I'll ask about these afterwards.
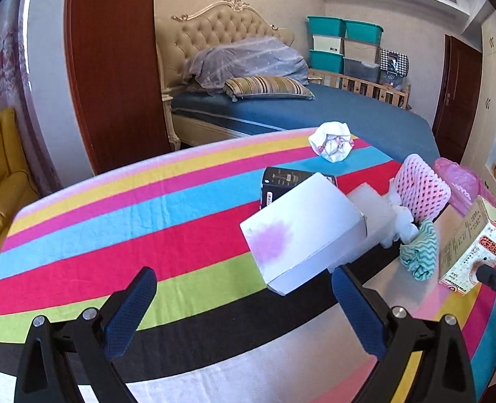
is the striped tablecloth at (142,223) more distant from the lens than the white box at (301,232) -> yes
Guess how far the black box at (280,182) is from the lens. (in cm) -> 23.2 centimeters
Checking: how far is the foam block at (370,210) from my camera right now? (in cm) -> 17.9 centimeters
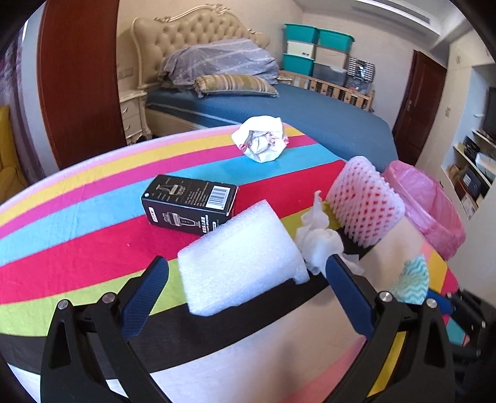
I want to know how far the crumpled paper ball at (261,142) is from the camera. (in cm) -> 27.2 centimeters
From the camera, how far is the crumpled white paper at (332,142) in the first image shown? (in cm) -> 33.7 centimeters
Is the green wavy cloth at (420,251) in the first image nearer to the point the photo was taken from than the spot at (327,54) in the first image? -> yes
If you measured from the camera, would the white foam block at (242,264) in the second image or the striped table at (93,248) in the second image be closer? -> the white foam block
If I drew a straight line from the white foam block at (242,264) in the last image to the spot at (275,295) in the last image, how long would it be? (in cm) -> 5.3 centimeters
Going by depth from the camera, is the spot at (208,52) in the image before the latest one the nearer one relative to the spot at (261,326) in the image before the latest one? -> no
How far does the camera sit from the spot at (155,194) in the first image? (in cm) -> 28.3 centimeters
